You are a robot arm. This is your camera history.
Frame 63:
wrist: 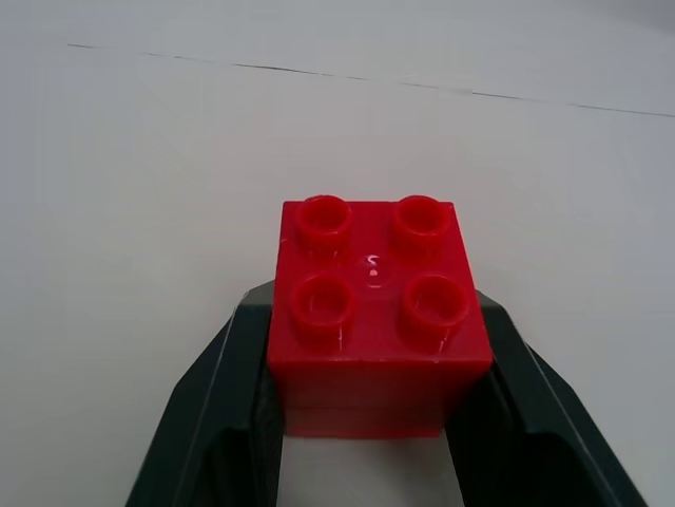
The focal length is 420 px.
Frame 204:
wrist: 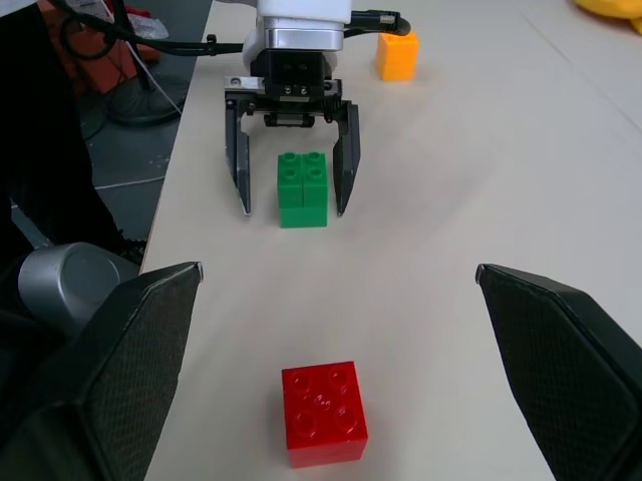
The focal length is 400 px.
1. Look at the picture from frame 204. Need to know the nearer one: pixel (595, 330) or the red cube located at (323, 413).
Pixel (595, 330).
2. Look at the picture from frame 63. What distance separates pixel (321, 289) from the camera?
2.5 inches.
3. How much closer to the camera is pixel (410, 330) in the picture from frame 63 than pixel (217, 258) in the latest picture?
7.1 inches.
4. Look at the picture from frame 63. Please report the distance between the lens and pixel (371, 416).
3.0 inches.
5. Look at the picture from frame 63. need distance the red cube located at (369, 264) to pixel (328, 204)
0.5 inches.
